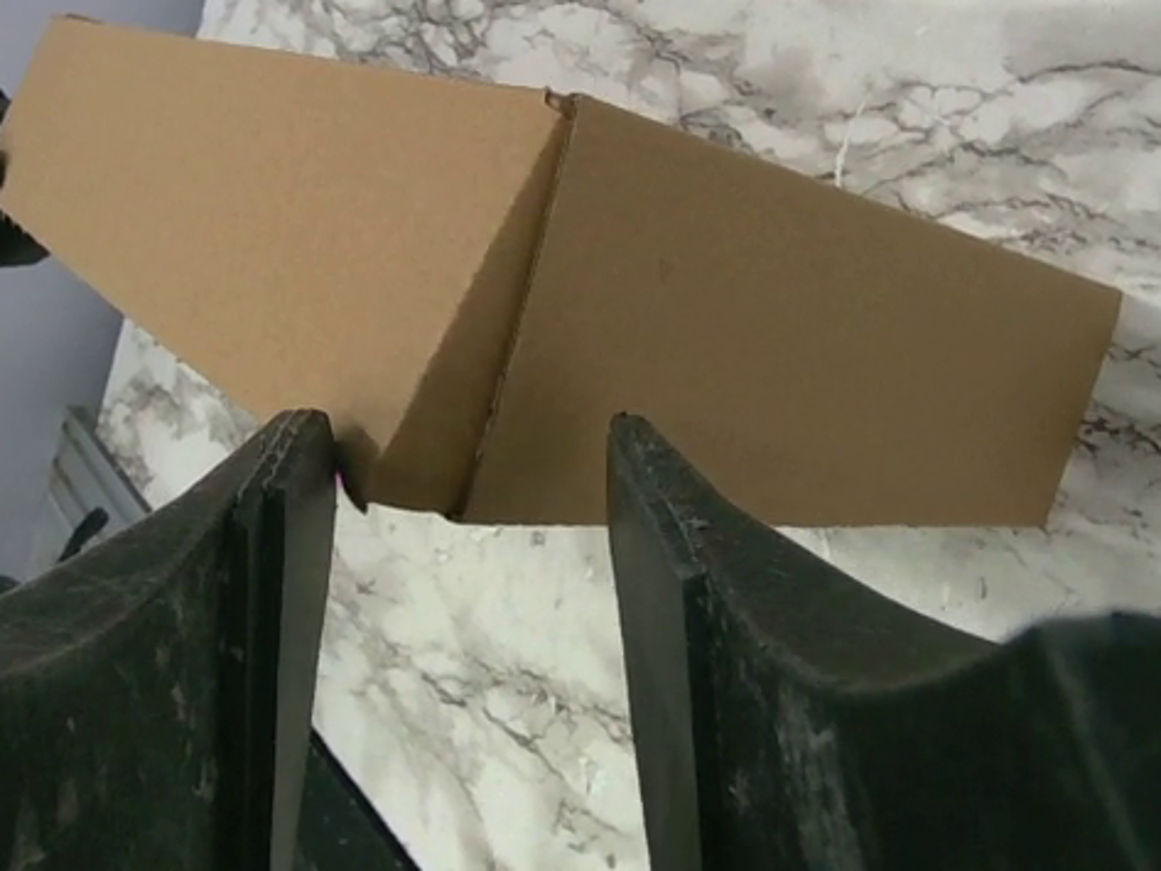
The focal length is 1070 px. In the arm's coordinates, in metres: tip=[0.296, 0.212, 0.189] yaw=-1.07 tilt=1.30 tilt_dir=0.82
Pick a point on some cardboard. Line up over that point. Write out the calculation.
Cardboard: at (477, 266)
Spot straight below the gripper: (472, 433)
Error right in the image ≈ 0.012 m
Error up in the image ≈ 0.020 m
Image right, in the arm's axes = (cos(yaw), sin(yaw)) = (cos(-1.07), sin(-1.07)) = (0.480, -0.877)
Image up, in the arm's axes = (-sin(yaw), cos(yaw)) = (0.877, 0.480)
Move = error right × image right + error up × image up = 0.012 × (0.480, -0.877) + 0.020 × (0.877, 0.480) = (0.023, -0.001) m
New position = tip + move = (0.296, 0.212) + (0.023, -0.001) = (0.319, 0.211) m
Distance to move = √(0.023² + (-0.001)²) = 0.023 m
Lined up before moving (within 0.02 m)? 0.023 ≥ 0.02, so no
